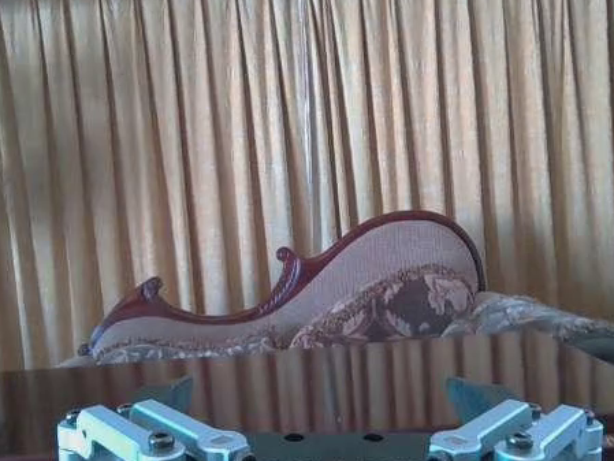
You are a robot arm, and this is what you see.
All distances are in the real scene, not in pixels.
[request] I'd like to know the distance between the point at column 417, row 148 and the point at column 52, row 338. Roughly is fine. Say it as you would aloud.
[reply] two hundred sixteen centimetres
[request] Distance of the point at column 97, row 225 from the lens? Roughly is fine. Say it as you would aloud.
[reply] two hundred seventy-seven centimetres
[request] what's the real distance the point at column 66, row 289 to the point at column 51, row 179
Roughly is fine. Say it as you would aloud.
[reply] fifty-eight centimetres
